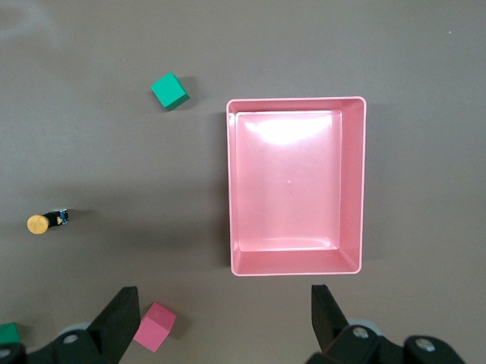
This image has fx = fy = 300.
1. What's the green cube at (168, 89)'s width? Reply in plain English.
Close to 5.2 cm.
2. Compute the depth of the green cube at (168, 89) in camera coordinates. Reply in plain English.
55.5 cm from the camera.
